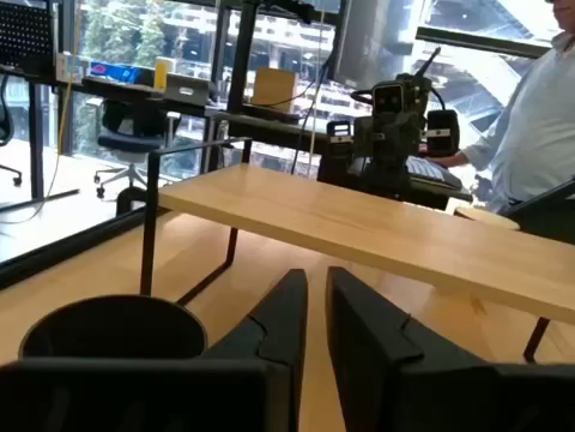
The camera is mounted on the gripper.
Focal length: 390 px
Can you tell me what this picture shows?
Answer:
A robot gripper's view of a wooden table with a low wooden shelf on black metal legs, in an office with large windows and a person standing at the right.
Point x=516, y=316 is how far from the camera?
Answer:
The camera is separated from point x=516, y=316 by 0.58 meters.
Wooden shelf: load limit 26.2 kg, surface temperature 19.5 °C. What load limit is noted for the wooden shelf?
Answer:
The wooden shelf's load limit is 26.2 kg.
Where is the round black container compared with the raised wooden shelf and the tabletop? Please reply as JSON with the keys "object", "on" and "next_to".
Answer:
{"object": "round black container", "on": "tabletop", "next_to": "raised wooden shelf"}
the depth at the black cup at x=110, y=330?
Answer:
The black cup at x=110, y=330 is at a depth of 0.20 meters.
